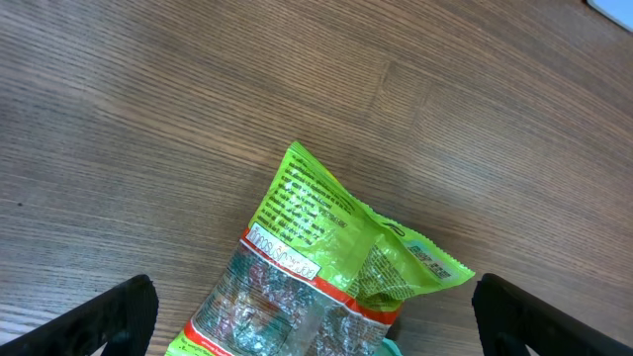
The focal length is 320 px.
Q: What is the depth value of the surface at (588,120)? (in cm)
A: 28.0 centimetres
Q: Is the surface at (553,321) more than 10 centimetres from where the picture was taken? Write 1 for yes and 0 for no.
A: 0
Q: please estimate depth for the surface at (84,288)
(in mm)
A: 195 millimetres
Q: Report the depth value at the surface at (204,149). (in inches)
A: 7.8 inches
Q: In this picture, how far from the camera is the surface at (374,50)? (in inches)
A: 8.5 inches
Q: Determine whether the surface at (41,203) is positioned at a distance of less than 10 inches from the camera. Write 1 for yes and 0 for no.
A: 1
